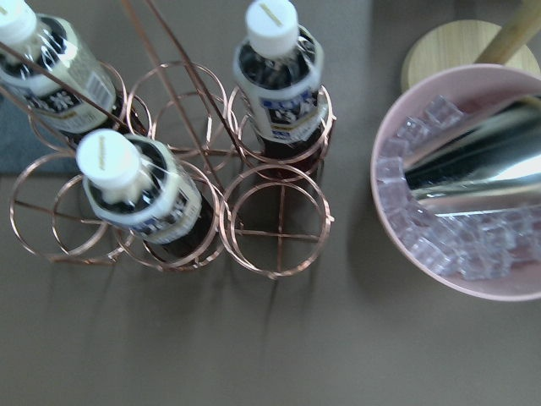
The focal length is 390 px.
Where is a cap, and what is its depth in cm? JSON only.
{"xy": [271, 19], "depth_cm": 24.4}
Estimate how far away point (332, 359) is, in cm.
38.9
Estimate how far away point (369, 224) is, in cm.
41.2
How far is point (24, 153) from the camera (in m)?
0.45
